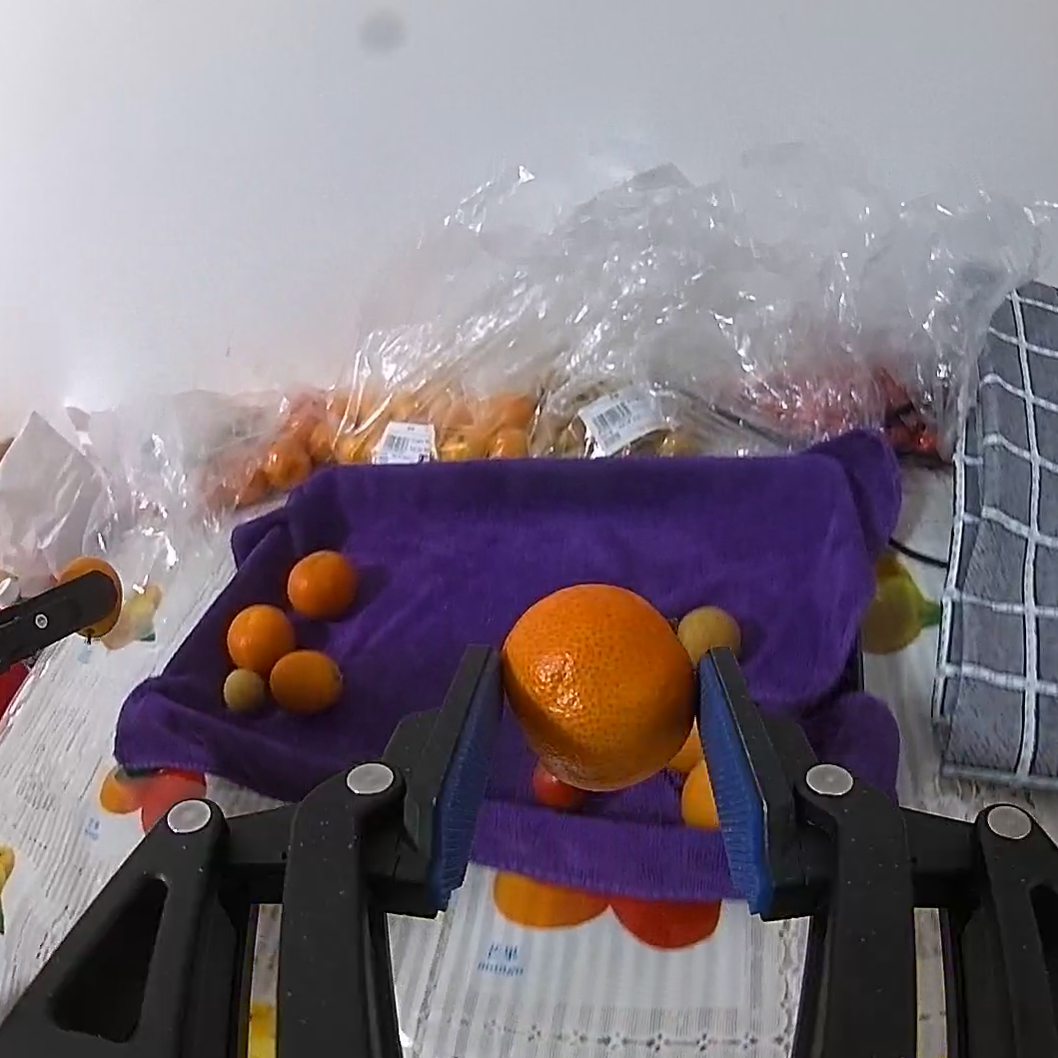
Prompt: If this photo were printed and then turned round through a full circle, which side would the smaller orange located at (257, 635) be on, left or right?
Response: left

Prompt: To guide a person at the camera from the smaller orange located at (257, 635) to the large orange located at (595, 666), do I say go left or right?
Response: right

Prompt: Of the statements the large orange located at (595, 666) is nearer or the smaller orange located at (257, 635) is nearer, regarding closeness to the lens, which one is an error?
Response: the smaller orange is nearer

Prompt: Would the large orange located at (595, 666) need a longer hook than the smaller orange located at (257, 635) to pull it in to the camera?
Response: no

